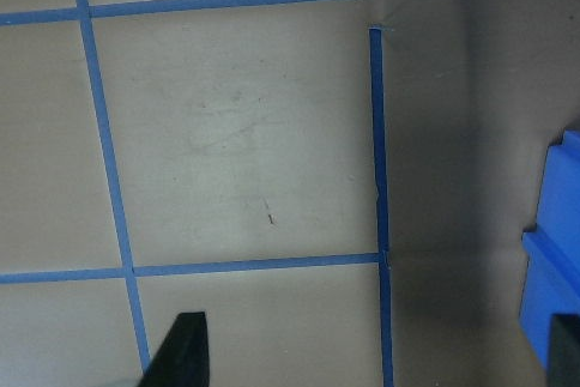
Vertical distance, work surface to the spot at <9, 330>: 0.0 centimetres
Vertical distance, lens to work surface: 47.1 centimetres
